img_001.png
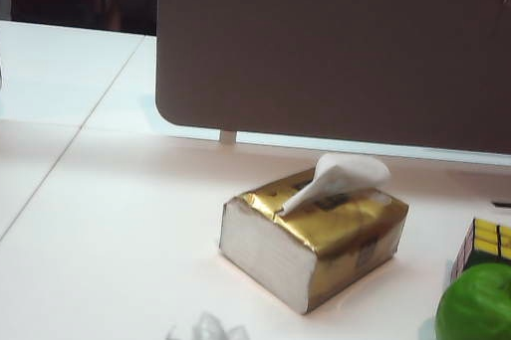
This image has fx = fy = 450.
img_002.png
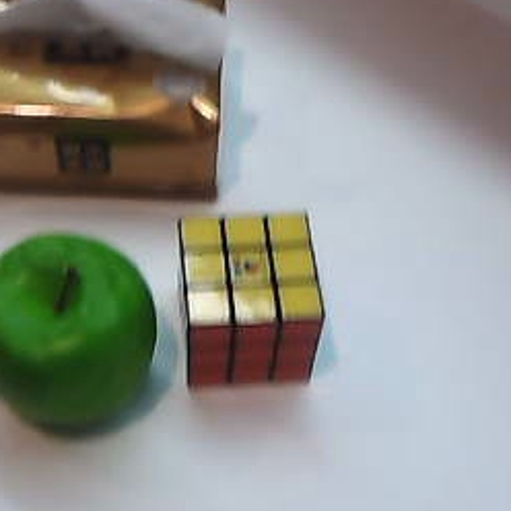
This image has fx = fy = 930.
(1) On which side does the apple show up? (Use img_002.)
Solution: Left.
